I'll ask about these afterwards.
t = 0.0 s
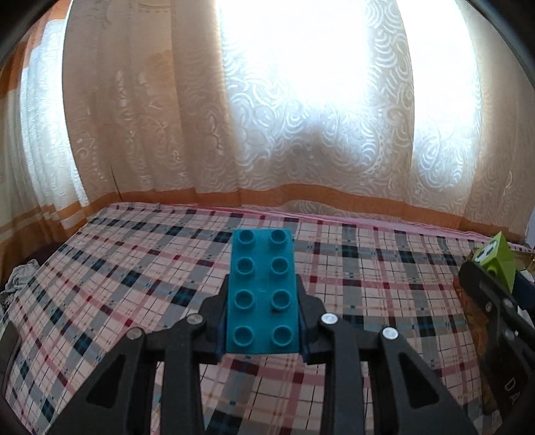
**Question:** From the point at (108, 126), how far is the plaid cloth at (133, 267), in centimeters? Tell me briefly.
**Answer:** Close to 30.6 centimeters.

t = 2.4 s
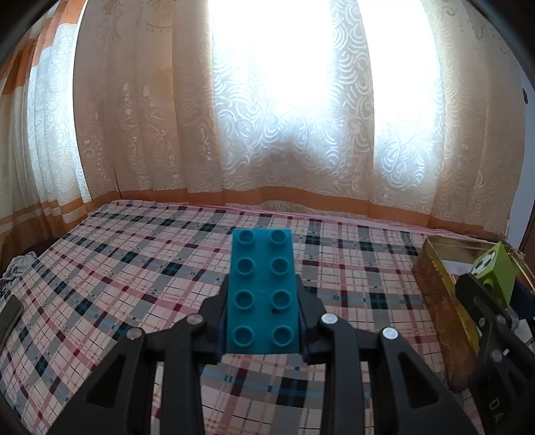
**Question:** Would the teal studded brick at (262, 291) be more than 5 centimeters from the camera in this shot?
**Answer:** Yes.

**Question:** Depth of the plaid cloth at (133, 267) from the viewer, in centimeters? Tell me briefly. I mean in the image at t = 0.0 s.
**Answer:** About 22.8 centimeters.

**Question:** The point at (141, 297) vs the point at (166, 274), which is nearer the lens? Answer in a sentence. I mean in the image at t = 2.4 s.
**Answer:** Pretty sure it's the point at (141, 297).

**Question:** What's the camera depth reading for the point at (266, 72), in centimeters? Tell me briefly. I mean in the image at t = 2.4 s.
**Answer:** Looks like 27.0 centimeters.

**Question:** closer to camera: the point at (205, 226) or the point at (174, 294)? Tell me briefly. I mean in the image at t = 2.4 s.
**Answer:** Going with the point at (174, 294).

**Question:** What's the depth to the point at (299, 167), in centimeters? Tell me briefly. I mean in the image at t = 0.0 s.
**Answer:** Approximately 31.3 centimeters.

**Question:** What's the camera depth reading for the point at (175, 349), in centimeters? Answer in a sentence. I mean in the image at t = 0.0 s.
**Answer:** The depth is 5.8 centimeters.

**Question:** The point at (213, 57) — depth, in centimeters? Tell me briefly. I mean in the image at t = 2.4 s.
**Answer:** 23.5 centimeters, roughly.

